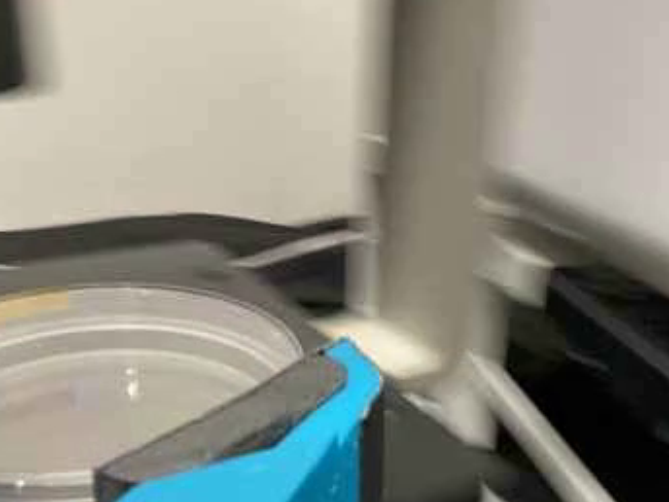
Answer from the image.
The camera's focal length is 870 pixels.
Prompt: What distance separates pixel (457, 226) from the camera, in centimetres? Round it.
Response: Depth: 26 centimetres.

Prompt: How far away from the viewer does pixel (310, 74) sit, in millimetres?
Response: Approximately 916 millimetres.

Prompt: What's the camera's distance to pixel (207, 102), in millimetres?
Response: Approximately 900 millimetres.

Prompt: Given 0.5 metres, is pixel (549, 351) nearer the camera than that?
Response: No.

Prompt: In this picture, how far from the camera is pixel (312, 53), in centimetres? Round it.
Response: About 91 centimetres from the camera.

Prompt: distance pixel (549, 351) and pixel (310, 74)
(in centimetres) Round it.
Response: Roughly 44 centimetres in a straight line.

